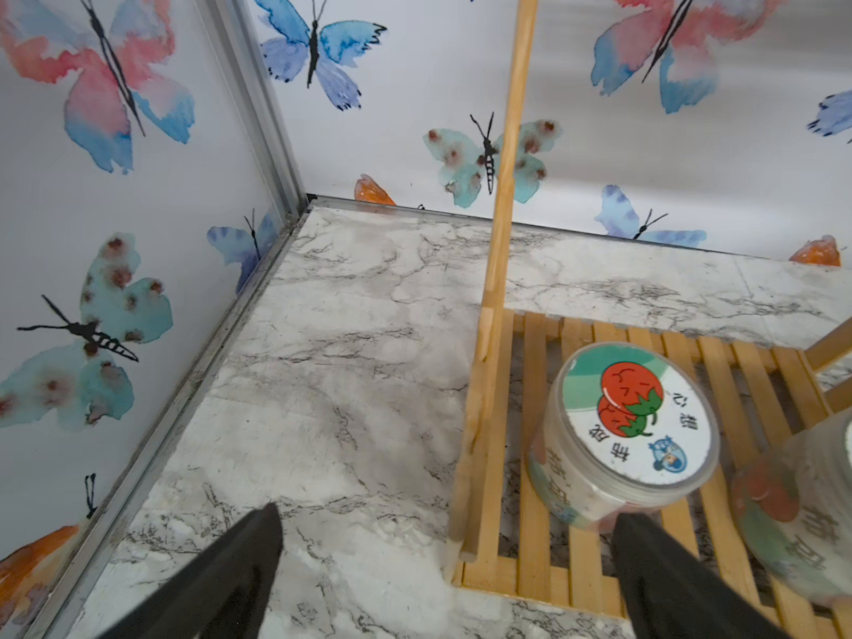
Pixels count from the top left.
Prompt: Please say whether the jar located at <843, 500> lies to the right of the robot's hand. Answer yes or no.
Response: yes

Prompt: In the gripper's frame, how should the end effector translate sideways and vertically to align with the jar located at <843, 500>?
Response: Right 19.3 cm; down 6.1 cm.

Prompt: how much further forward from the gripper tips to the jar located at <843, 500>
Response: 5.6 cm.

